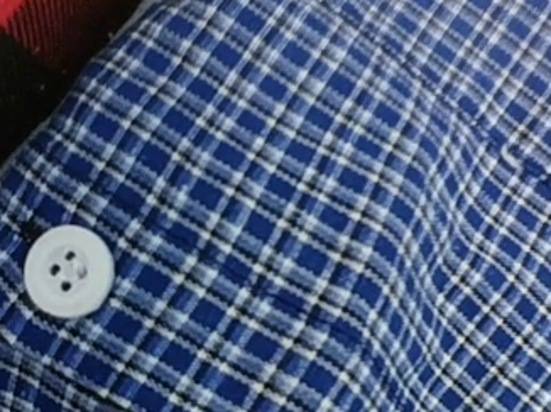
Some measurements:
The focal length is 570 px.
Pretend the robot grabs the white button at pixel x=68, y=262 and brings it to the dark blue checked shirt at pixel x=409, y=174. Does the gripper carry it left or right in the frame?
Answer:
Right
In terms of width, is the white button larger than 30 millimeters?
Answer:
No
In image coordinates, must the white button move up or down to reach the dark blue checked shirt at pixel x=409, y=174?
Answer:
Up
